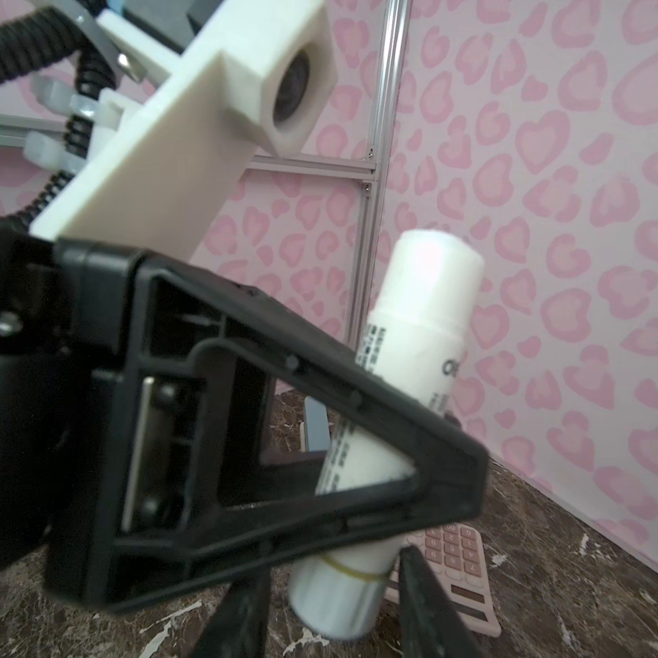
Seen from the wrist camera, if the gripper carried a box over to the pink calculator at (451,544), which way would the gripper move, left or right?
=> Right.
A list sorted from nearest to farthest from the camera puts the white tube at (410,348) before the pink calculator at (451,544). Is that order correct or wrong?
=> Correct.
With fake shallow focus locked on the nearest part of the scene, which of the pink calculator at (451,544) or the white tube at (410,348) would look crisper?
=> The white tube.
